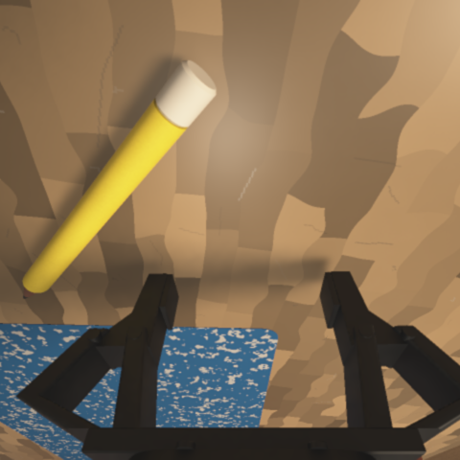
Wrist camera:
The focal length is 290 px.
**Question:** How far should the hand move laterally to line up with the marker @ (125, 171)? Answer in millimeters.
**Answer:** 40 mm left, more or less.

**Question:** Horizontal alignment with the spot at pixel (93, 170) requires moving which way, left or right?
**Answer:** Left.

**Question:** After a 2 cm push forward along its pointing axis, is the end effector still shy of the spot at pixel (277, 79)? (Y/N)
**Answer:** N.

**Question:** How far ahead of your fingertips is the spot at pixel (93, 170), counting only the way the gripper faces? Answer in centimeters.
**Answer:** Around 0.8 cm forward.

